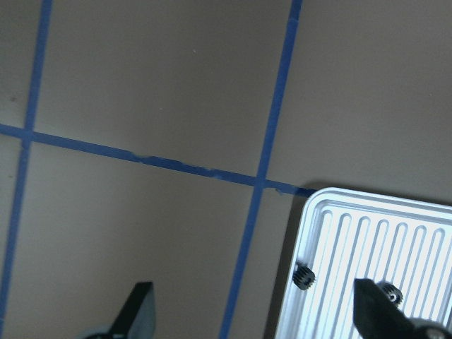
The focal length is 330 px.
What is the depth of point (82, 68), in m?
0.325
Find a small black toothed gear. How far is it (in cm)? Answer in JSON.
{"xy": [304, 278], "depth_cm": 33.3}
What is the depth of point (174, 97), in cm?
32.9
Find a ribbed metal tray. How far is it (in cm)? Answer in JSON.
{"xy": [355, 234], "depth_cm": 34.5}
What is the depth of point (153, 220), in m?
0.344
